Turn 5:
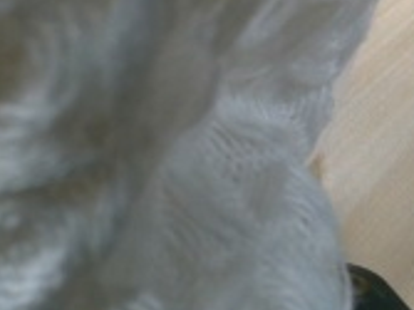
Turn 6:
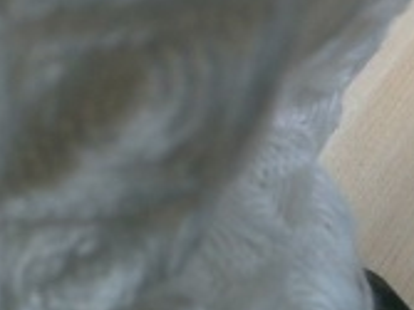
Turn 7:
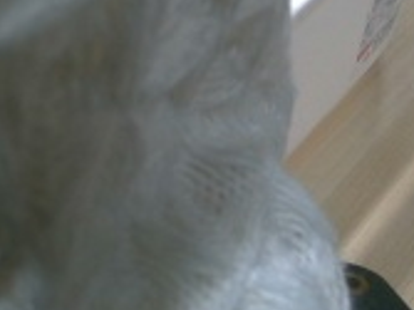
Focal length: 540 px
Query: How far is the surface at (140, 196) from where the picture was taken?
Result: 61 millimetres
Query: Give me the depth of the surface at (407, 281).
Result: 177 millimetres
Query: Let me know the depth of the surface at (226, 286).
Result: 61 millimetres
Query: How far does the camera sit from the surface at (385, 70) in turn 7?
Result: 226 millimetres
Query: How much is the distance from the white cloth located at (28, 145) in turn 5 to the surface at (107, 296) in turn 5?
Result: 19 millimetres
